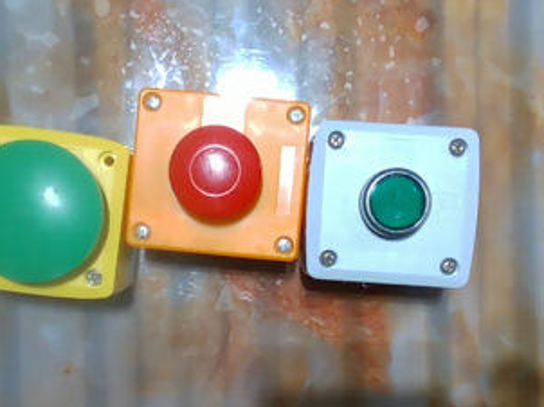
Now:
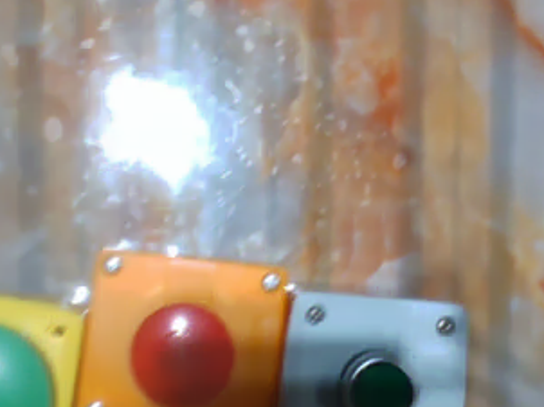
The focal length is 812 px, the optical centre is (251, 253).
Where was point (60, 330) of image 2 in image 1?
[110, 160]
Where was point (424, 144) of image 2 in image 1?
[445, 8]
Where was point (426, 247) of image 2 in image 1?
[449, 105]
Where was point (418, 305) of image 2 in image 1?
[432, 129]
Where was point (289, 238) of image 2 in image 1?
[319, 99]
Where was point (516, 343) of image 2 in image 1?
[537, 193]
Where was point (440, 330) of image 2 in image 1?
[453, 152]
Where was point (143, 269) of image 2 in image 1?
[181, 103]
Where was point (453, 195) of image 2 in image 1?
[473, 55]
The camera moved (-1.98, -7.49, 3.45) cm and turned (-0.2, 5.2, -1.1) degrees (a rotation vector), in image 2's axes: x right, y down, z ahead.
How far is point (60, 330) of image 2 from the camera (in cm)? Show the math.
Same point in image 1: (110, 160)
Lens distortion: small
Corrected for the turn = (110, 160) rotated by (0.2, -5.2, 1.1) degrees = (34, 152)
Parallax in y = 152 - 330 = -178 px
Pixels from centre = 152 - 253 = -101 px
Depth = (focal length * move down - pixels from centre * move ahead) / parallax = (812 * (-7.49) - (-101) * 3.45) / (-178) = (-6081.88 - (-348.45)) / (-178) = -5733.43 / (-178) = 32.2 cm
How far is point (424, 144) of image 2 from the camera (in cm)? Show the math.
Same point in image 1: (445, 8)
Lens distortion: small
Corrected for the turn = (445, 8) rotated by (0.2, -5.2, 1.1) degrees = (373, 12)
Parallax in y = 12 - 144 = -132 px
Pixels from centre = 12 - 253 = -241 px
Depth = (focal length * move down - pixels from centre * move ahead) / parallax = (812 * (-7.49) - (-241) * 3.45) / (-132) = (-6081.88 - (-831.45)) / (-132) = -5250.43 / (-132) = 39.8 cm
